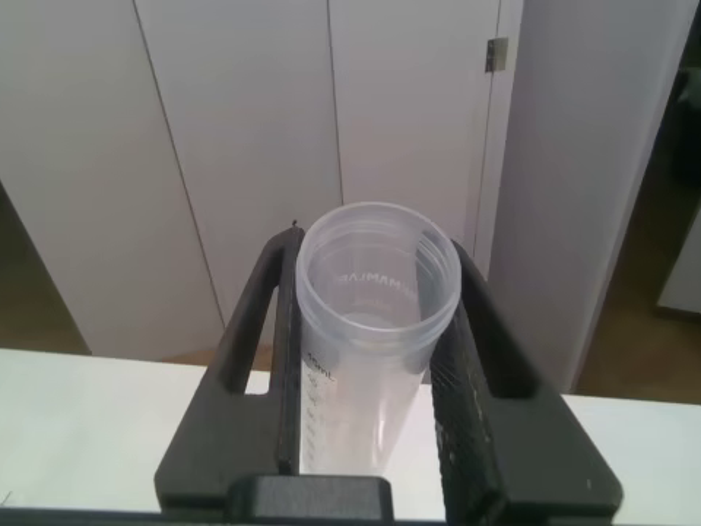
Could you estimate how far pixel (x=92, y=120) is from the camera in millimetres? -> 1050 mm
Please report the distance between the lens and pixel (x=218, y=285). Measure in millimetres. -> 1365 mm
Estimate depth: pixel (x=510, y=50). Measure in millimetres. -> 669 mm
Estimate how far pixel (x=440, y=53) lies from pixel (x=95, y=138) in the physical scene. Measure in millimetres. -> 804 mm
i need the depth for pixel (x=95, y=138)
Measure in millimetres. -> 1072 mm
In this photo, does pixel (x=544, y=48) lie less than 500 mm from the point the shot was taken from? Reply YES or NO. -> NO
